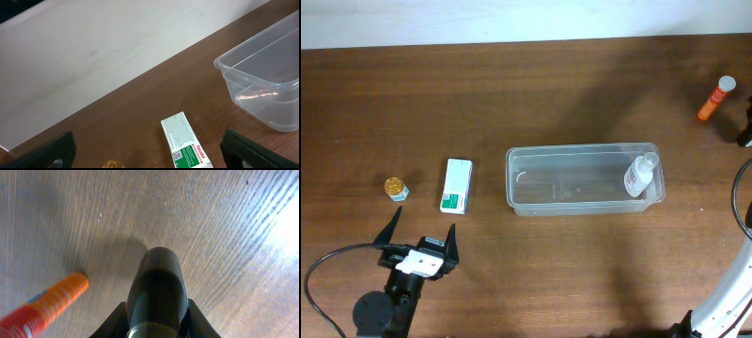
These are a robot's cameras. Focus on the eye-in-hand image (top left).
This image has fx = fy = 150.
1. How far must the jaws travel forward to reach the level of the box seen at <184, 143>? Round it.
~0.11 meters
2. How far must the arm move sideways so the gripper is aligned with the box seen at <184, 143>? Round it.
0.06 meters right
